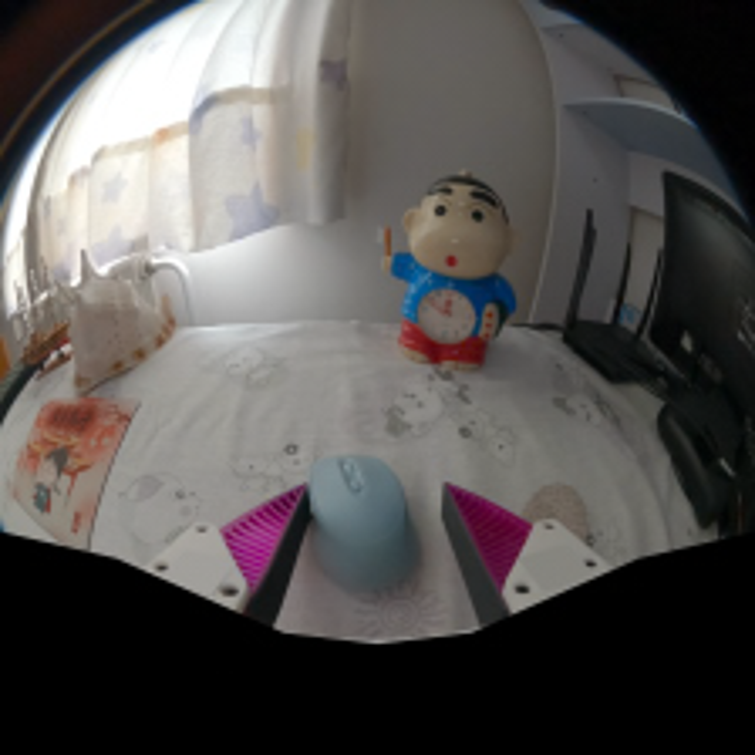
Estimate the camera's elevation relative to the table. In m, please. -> It's 0.189 m up.
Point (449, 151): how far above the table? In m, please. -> It's 0.291 m up.
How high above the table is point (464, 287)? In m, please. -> It's 0.100 m up.
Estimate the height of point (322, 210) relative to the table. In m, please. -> Its height is 0.149 m.
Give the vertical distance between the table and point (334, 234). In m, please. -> Its height is 0.092 m.
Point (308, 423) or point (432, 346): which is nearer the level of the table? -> Point (308, 423) is lower.
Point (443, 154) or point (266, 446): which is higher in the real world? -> Point (443, 154) is higher.
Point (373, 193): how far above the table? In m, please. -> Its height is 0.181 m.
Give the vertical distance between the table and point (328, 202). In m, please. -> It's 0.165 m up.
